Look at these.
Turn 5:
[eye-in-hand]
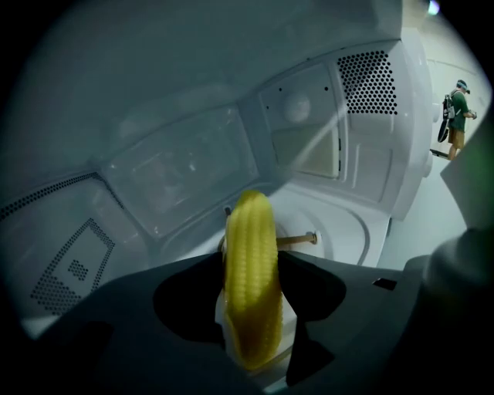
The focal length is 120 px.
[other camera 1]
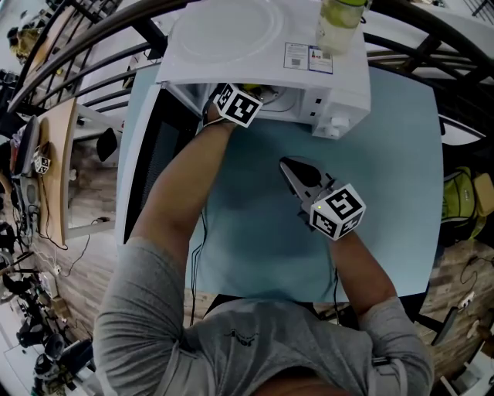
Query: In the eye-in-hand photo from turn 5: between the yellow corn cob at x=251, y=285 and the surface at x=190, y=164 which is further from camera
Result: surface at x=190, y=164
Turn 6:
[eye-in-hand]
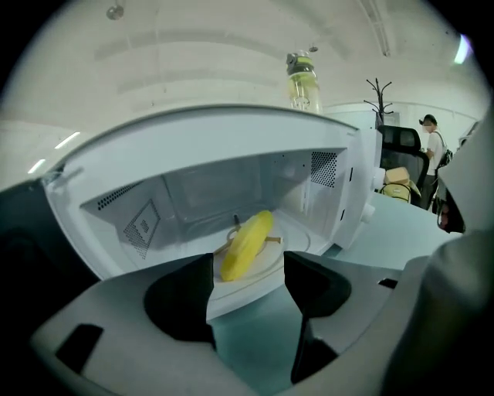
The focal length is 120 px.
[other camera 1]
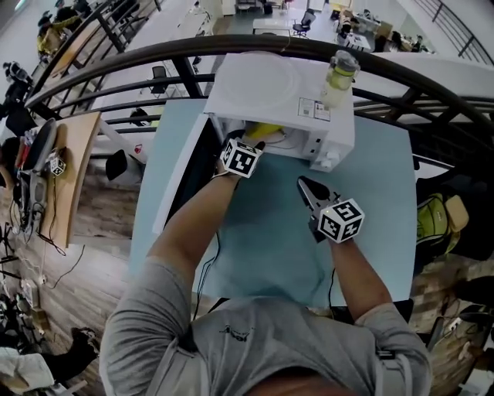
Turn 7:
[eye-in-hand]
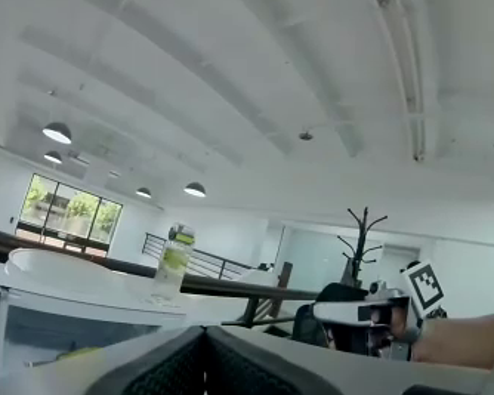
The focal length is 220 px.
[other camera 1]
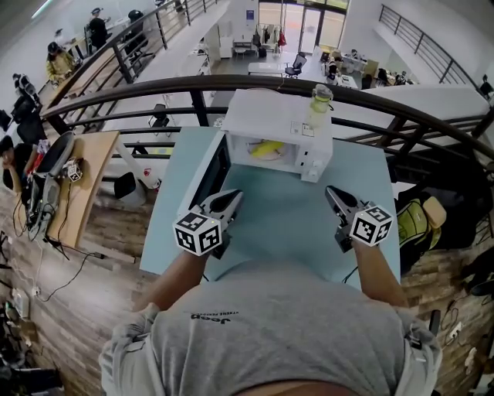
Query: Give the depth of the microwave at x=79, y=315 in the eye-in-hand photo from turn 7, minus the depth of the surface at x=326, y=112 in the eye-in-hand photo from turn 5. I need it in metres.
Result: 0.164
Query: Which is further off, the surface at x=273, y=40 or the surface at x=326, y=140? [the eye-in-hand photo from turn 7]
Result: surface at x=326, y=140
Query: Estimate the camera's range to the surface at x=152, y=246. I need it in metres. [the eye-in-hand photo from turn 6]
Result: 0.161
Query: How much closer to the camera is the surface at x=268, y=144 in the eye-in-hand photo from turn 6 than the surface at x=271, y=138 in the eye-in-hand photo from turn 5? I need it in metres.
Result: 0.110
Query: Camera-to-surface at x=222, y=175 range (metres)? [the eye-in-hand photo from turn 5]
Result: 0.238
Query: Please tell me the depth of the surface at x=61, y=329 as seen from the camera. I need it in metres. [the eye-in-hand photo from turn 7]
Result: 0.400
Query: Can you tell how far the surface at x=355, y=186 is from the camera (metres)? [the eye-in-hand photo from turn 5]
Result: 0.113
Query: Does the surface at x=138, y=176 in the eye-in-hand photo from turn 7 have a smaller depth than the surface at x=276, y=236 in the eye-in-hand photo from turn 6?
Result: no
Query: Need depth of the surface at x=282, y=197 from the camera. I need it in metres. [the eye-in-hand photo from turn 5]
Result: 0.202
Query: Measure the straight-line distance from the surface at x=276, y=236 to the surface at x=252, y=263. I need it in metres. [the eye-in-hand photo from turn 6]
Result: 0.080
